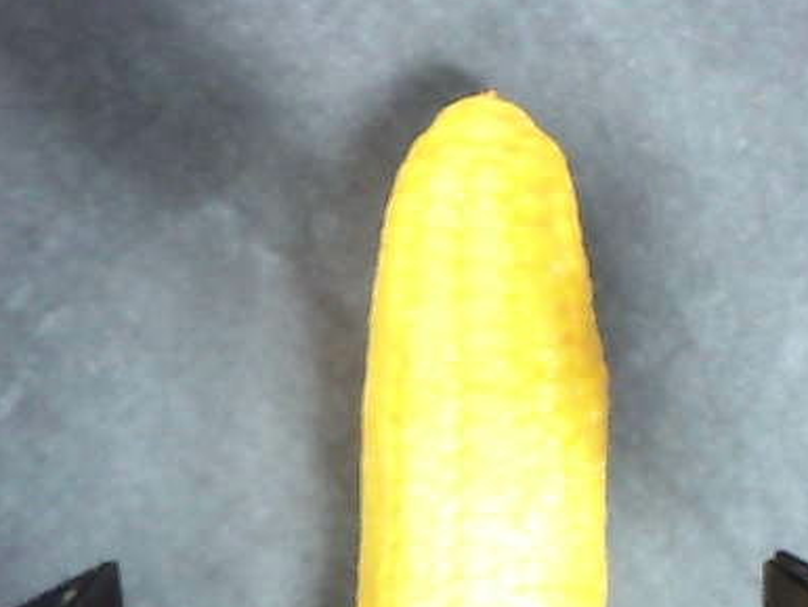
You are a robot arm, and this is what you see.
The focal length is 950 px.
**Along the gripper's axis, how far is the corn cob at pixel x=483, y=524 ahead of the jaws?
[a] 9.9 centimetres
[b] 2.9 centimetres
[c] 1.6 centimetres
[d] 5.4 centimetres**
[c]

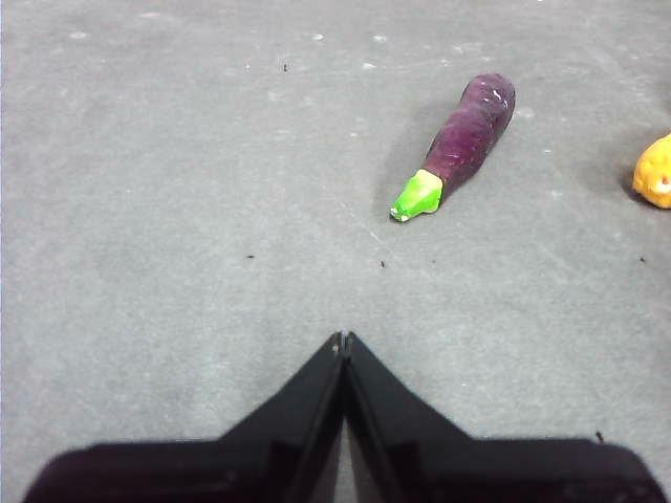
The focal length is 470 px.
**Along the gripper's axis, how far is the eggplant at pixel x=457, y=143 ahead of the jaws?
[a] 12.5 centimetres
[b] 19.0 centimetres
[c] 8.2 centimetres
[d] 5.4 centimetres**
[b]

